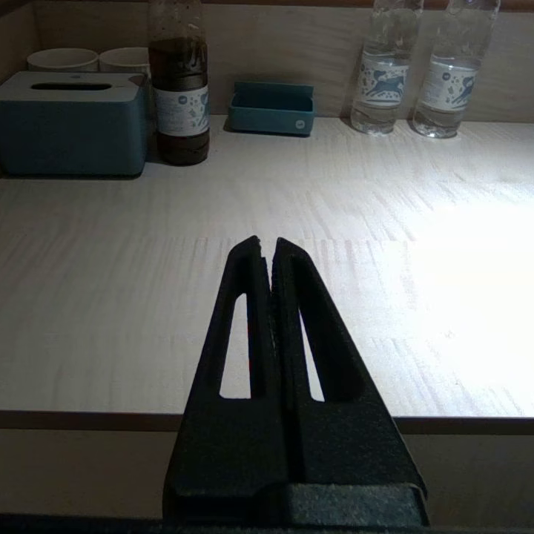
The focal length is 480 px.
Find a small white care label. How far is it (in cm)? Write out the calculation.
Pixel: (181, 106)
Endpoints: (157, 113), (208, 110)
Apparent size = √((208 - 157)² + (113 - 110)²) = 51 px
Real size ≈ 5.9 cm
Distance = focal length · real size / apparent size = 480 · 5.9 / 51 = 55.5 cm
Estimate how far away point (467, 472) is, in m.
0.35
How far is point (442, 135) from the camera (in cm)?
67.3
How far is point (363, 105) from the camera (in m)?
0.67
